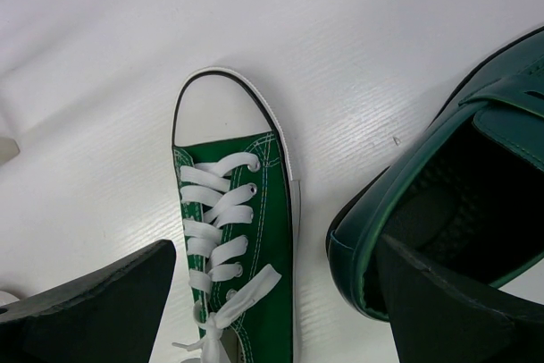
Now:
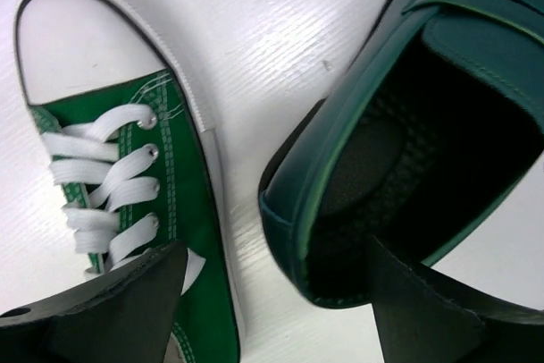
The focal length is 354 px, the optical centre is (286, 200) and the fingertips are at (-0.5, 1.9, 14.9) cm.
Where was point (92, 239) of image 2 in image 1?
[201, 245]
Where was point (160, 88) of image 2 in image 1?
[266, 143]
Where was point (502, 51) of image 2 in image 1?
[535, 135]
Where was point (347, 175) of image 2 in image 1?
[405, 227]
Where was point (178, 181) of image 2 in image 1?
[267, 215]
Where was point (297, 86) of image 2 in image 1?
[370, 154]
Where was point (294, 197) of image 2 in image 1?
[358, 230]
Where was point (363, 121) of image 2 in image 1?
[423, 184]
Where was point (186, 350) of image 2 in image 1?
[248, 359]
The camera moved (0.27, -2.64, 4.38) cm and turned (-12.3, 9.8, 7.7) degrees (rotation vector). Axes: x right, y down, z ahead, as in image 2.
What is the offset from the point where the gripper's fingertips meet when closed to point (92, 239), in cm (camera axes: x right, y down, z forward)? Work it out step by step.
Same point in image 1: (201, 245)
Lens distortion: small
With the camera's turn undone = (201, 245) rotated by (12.3, -9.8, -7.7) degrees = (137, 185)
Shift in y = 185 - 239 = -54 px
Pixels from centre = 185 - 200 = -15 px
Depth = (focal length · move down - pixels from centre · move ahead) / shift = (354 · (-2.64) - (-15) · 4.38) / (-54) = (-934.56 - (-65.7)) / (-54) = -868.86 / (-54) = 16.1 cm
Right of the camera = (x - centre x) · depth / focal length = (92 - 286) · 16.1 / 354 = -8.8 cm
Down from the camera = (y - centre y) · depth / focal length = (239 - 200) · 16.1 / 354 = 1.8 cm
Offset = (right, down, depth) - fingertips = (-8.8, 1.8, 16.1) - (-0.5, 1.9, 14.9) = (-8.3, -0.1, 1.2) cm
Is that point where the fingertips would close? no
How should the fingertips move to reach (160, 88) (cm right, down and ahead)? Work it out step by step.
Same point in image 1: (266, 143)
Lens distortion: small, but the shift is too small to rely on once the turn is undone
Depth by eye ≈ 18.0 cm
Right of the camera = (x - centre x) · depth / focal length = (160 - 286) · 18.0 / 354 = -6.4 cm
Down from the camera = (y - centre y) · depth / focal length = (88 - 200) · 18.0 / 354 = -5.7 cm
Offset = (right, down, depth) - fingertips = (-6.4, -5.7, 18.0) - (-0.5, 1.9, 14.9) = (-5.9, -7.6, 3.1) cm
Is that point where the fingertips would close? no
